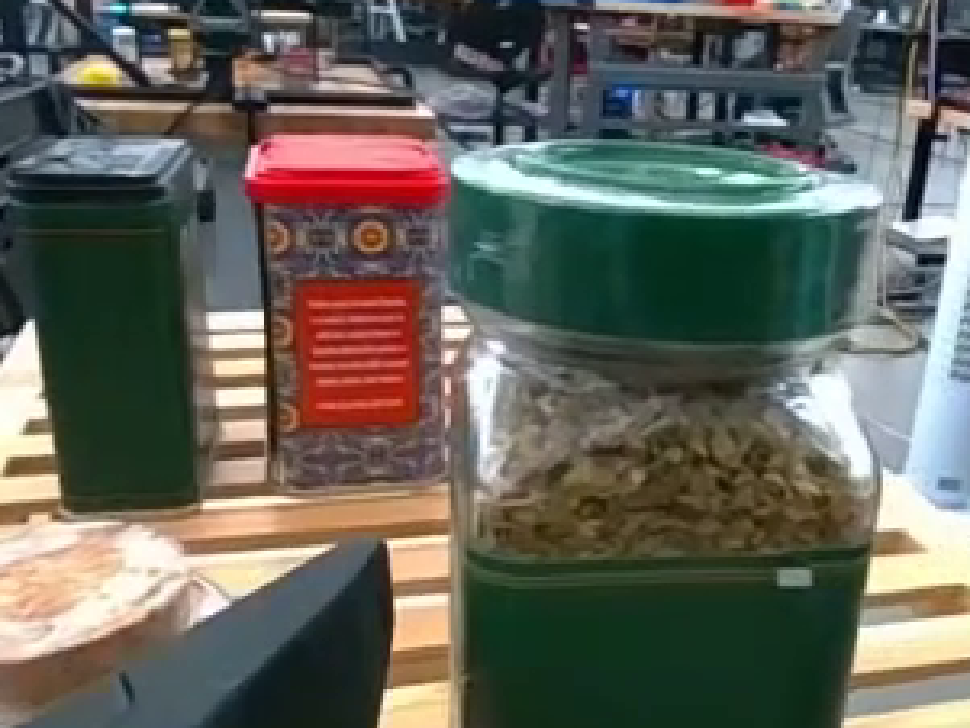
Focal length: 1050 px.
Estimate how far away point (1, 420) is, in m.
0.296
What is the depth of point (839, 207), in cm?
9.7
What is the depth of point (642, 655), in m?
0.104
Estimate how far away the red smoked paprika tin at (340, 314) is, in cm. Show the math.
True span ≈ 4.0 cm
Edges: (269, 314), (439, 314)
Span in pixels = 439 - 269 = 170 px
Depth = focal length × true span / span in pixels = 1050 × 4.0 / 170 = 24.7 cm
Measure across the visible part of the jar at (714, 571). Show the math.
True span ≈ 4.1 cm
Edges: (455, 571), (865, 571)
Span in pixels = 865 - 455 = 410 px
